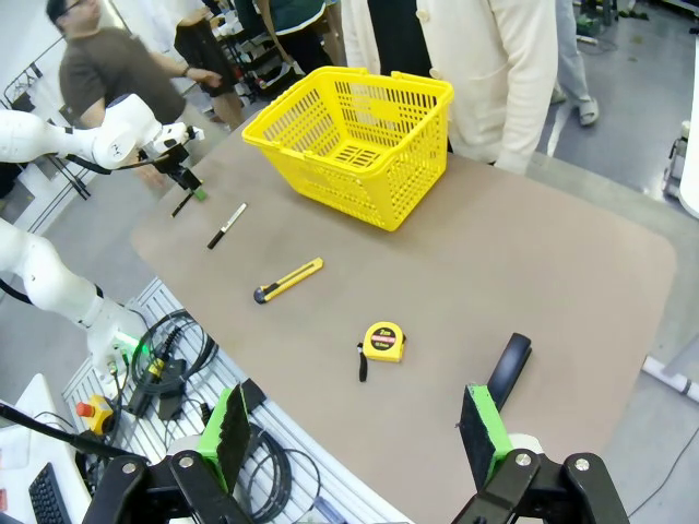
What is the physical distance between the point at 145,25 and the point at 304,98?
3860 mm

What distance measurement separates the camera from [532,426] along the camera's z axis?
46.4 cm

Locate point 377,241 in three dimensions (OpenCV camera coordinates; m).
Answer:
(0.050, -0.054, 0.721)

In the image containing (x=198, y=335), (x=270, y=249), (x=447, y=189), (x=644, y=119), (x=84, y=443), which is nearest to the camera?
(x=84, y=443)

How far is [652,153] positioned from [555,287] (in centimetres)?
189.3

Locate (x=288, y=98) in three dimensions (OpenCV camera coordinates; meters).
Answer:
(-0.128, -0.362, 0.771)

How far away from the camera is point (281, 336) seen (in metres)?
0.671

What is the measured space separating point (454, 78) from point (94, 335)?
103.9 centimetres

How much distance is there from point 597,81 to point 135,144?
276.3cm

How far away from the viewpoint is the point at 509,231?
642mm

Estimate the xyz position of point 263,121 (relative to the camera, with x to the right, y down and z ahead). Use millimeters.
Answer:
(-174, -303, 750)

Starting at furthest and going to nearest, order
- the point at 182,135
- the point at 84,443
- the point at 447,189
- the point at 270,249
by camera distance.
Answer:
the point at 182,135 → the point at 270,249 → the point at 447,189 → the point at 84,443

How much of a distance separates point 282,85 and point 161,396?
9.464ft

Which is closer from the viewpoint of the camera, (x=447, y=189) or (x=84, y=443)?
(x=84, y=443)

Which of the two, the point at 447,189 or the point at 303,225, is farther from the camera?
the point at 303,225

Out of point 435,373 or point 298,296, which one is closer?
point 435,373

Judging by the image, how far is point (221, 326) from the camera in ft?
2.377

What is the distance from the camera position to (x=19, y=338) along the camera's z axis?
8.160 feet

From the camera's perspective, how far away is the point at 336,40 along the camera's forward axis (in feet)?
7.492

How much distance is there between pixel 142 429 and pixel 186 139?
718 millimetres

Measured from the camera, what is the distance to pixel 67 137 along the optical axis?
0.693 metres

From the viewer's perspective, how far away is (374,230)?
0.739 m

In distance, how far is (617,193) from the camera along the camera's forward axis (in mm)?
1623
